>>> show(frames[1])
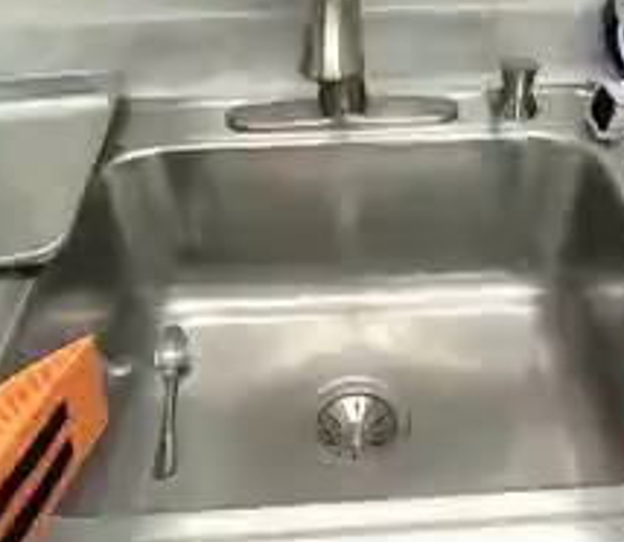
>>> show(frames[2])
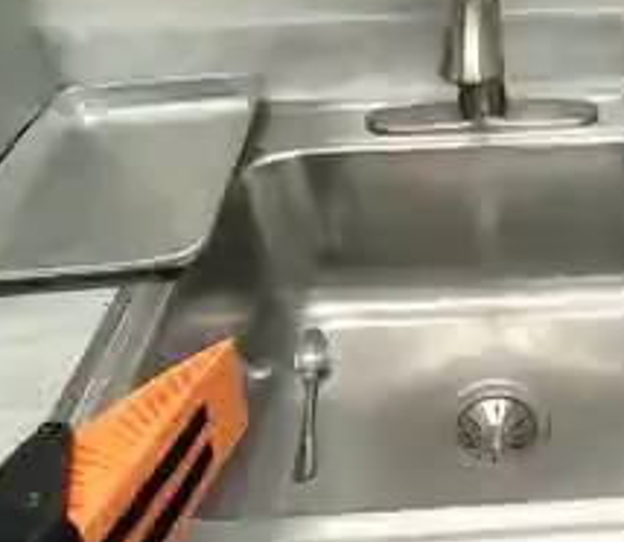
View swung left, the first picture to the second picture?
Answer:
Yes.
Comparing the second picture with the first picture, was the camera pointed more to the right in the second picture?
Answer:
No.
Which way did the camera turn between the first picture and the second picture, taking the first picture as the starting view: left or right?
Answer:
Left.
